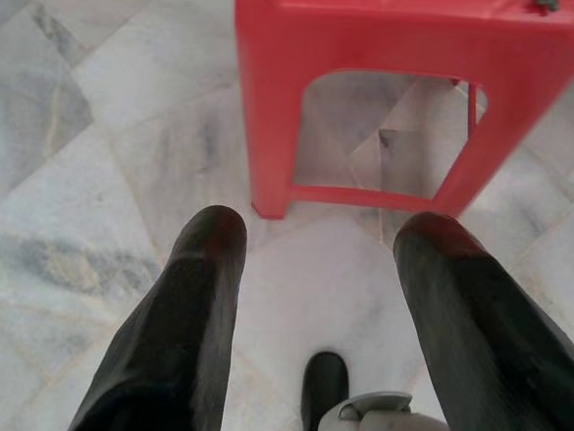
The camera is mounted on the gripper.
Check if the point at (303, 348) is closer to camera than the point at (320, 103). True or false?

True.

Tell me the distance from the camera to the point at (140, 224). Give it in centimetres. Digits only.

68.8

Okay, the point at (203, 319) versus the point at (22, 248): which one's closer to the camera?

point at (203, 319)

Say the depth of the point at (341, 126). Give it in centimetres. Digits only.

71.3

